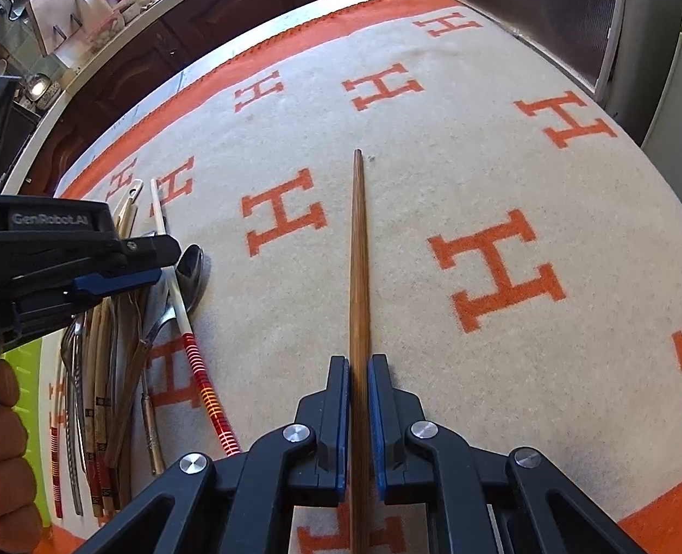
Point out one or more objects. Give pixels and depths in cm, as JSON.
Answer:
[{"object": "dark brown chopstick", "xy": [358, 240], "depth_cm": 15.5}]

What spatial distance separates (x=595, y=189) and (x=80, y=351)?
0.365m

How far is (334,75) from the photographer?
0.743 ft

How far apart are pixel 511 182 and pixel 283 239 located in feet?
0.392

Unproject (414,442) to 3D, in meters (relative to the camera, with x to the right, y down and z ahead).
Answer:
(0.017, 0.038, 0.069)

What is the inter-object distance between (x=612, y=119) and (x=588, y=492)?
201 mm

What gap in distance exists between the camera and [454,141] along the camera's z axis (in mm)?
164

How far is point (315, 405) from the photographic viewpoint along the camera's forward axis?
0.088 meters

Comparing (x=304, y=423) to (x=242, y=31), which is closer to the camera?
(x=304, y=423)

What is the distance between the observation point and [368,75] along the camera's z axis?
0.699ft

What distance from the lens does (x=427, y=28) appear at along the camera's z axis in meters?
0.223

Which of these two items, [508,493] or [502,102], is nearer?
[508,493]

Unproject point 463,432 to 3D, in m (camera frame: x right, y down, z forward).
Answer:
(0.045, 0.058, 0.110)

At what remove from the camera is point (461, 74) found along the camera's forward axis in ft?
0.608

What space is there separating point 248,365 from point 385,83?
0.650 ft

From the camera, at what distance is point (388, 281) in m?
0.145

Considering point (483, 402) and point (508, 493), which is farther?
point (483, 402)

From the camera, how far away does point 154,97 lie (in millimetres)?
385
